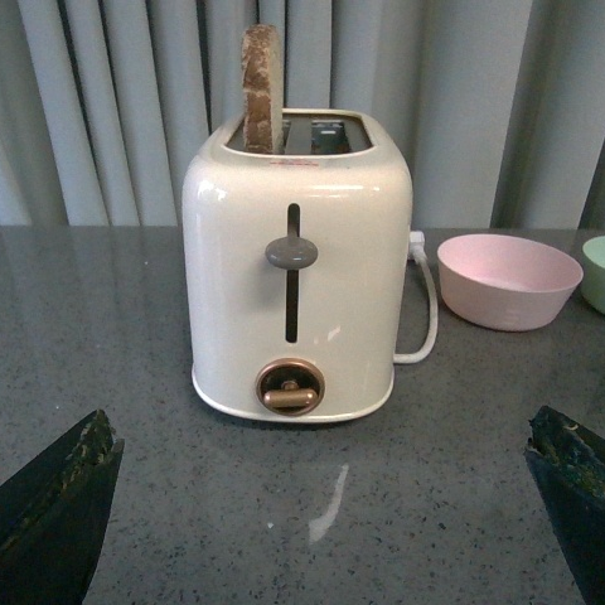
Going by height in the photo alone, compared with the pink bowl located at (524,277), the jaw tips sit lower.
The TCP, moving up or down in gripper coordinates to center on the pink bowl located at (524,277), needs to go 13.8 cm down.
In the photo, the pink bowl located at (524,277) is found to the right of the gripper.
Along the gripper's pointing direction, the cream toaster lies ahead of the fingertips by 15.2 cm.
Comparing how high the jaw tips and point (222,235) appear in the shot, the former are lower.
